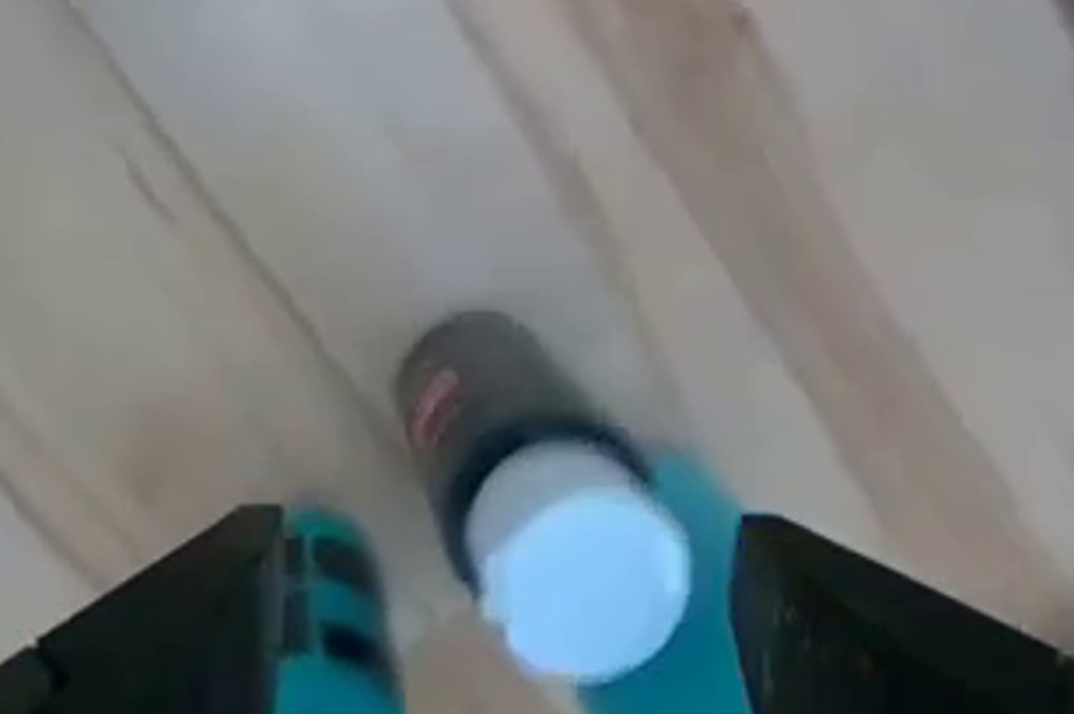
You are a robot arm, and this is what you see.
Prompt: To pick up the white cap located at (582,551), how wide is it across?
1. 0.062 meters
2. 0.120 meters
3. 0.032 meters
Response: 3

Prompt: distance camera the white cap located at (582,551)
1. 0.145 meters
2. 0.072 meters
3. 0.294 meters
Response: 1

